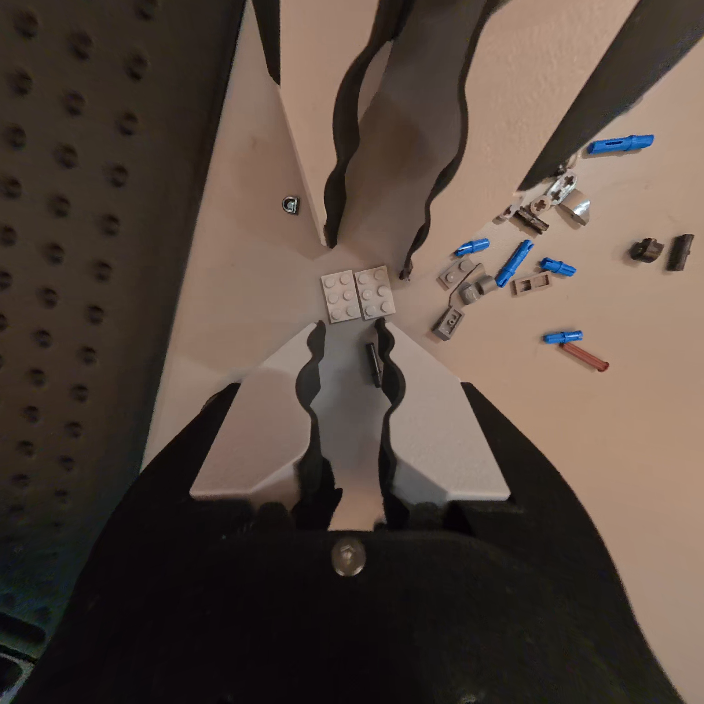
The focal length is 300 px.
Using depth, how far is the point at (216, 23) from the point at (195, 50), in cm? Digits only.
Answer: 1.5
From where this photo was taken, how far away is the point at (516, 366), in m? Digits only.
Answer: 0.154
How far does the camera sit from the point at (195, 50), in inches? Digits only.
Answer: 4.9
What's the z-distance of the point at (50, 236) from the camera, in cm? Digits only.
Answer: 13.8
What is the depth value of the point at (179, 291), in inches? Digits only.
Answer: 6.2
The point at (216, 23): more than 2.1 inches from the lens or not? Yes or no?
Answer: yes
